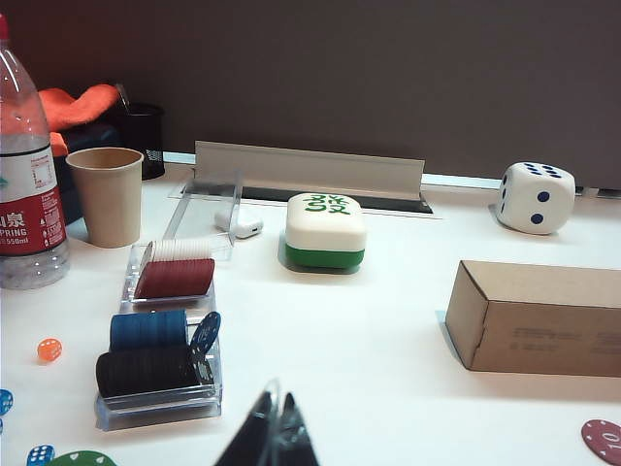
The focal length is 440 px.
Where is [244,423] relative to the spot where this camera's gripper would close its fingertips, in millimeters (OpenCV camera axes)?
(-39, 86, 193)

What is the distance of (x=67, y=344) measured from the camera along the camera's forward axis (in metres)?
0.346

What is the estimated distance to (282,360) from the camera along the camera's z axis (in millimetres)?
349

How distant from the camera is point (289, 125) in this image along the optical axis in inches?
28.36

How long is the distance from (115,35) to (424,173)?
1.735ft

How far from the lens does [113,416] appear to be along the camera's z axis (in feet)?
0.915

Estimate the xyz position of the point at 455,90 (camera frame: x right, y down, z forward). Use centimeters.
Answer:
(21.5, -22.5, 69.4)

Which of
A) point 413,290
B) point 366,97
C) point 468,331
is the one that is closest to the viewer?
point 468,331

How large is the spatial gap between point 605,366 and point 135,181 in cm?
47.0

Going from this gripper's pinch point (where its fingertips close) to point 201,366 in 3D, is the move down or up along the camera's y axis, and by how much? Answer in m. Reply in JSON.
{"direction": "down", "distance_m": 0.052}

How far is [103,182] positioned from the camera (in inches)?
17.41

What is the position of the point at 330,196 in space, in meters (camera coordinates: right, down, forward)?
(0.014, -0.044, 0.512)

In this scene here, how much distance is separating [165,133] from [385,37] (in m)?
0.380

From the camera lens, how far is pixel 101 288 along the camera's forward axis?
0.415 metres

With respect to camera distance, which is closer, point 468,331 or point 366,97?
point 468,331

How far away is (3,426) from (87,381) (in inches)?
2.16

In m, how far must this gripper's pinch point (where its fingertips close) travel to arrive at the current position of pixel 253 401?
0.232

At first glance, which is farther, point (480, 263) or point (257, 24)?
point (257, 24)

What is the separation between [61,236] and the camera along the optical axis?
0.413m

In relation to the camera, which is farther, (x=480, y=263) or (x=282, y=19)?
(x=282, y=19)

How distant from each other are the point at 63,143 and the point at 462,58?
1.826 ft

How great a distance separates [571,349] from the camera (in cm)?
35.2

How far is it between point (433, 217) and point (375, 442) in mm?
409

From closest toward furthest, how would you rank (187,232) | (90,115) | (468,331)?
(468,331) < (187,232) < (90,115)

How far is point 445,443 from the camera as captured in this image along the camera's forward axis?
0.960 feet

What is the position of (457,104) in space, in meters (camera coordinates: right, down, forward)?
(0.221, -0.207, 0.704)

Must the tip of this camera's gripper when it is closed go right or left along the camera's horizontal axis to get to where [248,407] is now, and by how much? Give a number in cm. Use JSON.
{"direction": "left", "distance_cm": 3.9}
